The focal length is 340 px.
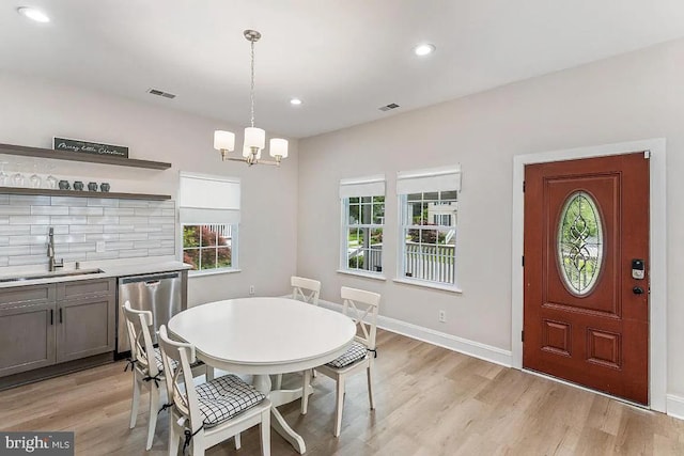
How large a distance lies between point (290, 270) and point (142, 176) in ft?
8.73

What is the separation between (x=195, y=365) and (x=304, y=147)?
13.4 feet

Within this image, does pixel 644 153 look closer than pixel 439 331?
Yes

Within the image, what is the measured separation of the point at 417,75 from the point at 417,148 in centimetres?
112

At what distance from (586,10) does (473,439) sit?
300 cm

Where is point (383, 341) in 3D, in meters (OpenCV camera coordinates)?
(0.51, 1.40, 4.14)

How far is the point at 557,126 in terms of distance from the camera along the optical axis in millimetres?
3145

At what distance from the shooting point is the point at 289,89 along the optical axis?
3629 millimetres

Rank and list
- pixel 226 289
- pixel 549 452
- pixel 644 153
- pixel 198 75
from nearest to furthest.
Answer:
pixel 549 452 < pixel 644 153 < pixel 198 75 < pixel 226 289

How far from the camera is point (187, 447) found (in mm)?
1765

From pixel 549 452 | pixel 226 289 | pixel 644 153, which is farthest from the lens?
pixel 226 289

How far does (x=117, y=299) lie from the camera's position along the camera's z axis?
135 inches

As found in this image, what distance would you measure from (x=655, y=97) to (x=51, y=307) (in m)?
5.45

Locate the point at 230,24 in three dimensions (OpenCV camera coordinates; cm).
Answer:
(-81, -149, 244)

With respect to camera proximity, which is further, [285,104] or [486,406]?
[285,104]

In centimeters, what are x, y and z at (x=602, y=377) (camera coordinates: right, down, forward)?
(225, 129, 290)

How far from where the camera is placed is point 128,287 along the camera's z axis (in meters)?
3.48

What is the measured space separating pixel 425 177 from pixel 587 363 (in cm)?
245

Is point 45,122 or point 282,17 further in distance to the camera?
point 45,122

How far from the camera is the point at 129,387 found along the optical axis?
2.96 metres

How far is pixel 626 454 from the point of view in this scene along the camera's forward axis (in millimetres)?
2164

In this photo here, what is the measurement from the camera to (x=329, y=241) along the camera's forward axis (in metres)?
5.36

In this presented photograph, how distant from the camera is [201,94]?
12.5 ft
